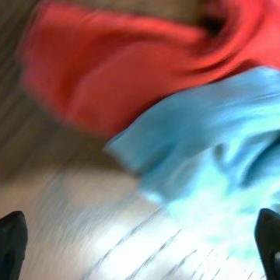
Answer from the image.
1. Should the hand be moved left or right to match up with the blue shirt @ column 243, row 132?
Right.
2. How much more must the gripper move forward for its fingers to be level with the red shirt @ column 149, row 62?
49 millimetres.
